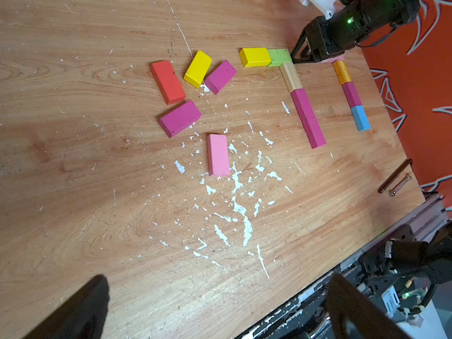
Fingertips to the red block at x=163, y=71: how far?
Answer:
Close to 30.5 cm.
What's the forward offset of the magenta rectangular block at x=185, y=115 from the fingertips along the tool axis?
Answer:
About 25.9 cm, forward only.
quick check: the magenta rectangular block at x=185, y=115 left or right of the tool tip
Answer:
Should be left.
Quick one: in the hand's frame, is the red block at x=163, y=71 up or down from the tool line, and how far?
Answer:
You'd move 5.2 cm up.
